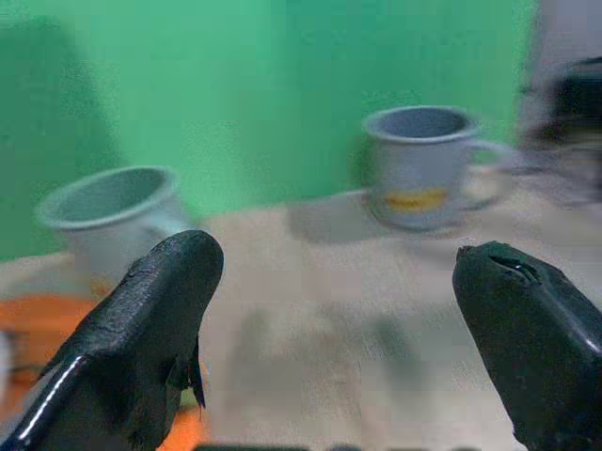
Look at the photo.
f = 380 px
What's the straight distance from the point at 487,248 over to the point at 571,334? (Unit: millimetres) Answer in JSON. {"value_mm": 31}
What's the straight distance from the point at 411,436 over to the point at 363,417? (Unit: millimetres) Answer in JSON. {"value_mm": 27}
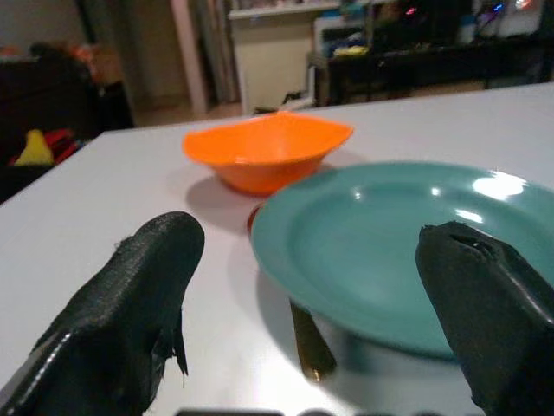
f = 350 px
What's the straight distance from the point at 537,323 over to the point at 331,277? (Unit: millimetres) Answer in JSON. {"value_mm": 178}
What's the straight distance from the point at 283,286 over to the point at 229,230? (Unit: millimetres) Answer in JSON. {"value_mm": 130}
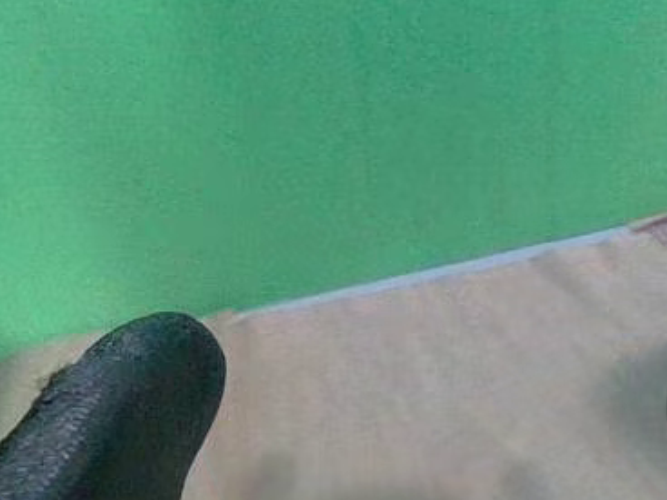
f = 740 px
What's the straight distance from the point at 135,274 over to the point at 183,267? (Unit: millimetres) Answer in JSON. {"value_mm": 23}
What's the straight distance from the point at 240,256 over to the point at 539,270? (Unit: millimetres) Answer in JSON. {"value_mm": 169}
